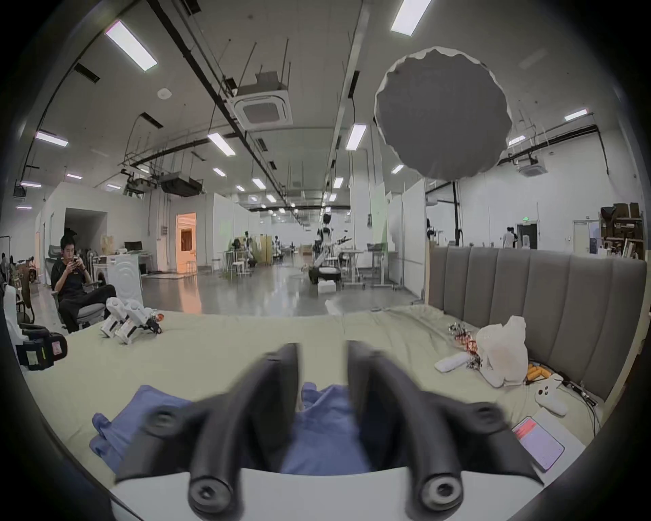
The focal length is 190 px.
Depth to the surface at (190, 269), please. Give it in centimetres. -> 575.6 cm
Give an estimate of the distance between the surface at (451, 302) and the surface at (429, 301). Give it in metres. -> 0.205 m
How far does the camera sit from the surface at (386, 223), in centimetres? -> 369.4 cm
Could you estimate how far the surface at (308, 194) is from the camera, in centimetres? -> 752.6 cm
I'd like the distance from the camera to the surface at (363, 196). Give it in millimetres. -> 5763 mm
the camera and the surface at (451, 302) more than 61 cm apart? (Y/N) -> Y
